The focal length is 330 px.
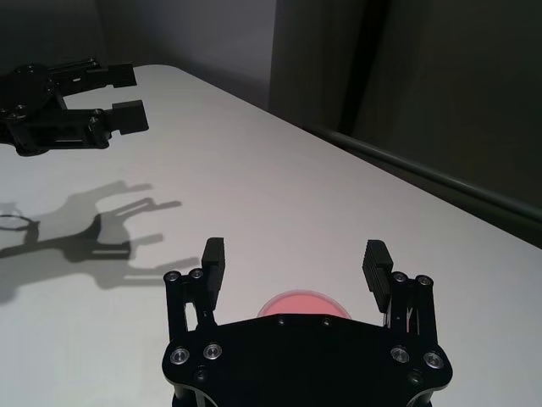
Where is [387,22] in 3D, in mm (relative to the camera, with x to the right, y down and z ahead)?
(264, -427, 765)

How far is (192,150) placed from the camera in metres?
0.436

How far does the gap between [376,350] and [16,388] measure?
23.1 cm

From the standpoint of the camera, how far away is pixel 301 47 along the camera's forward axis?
0.619m

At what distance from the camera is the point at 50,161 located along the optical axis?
15.39 inches

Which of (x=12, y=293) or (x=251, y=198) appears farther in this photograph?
(x=251, y=198)

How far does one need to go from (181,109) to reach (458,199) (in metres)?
0.675

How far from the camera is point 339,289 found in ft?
0.951

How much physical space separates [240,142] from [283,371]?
392 mm

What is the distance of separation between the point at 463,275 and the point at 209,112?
0.409 metres

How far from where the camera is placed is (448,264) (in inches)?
12.68

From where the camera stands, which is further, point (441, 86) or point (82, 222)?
point (441, 86)

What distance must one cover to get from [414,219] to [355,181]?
0.085 m

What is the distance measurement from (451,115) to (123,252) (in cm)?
76.2

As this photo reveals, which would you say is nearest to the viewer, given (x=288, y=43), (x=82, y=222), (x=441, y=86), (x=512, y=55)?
(x=82, y=222)

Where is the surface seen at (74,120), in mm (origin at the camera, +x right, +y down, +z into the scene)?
(-115, -50, 191)

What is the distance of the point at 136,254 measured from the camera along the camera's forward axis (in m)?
0.297

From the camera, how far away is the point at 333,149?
1.540 ft

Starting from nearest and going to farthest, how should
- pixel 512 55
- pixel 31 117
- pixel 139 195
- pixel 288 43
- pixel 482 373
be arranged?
1. pixel 31 117
2. pixel 482 373
3. pixel 139 195
4. pixel 288 43
5. pixel 512 55

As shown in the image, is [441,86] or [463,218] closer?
[463,218]

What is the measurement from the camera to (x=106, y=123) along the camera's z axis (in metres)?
0.203

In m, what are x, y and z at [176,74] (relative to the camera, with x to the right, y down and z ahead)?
(-0.184, -0.253, 0.633)

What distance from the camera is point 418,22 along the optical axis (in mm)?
713
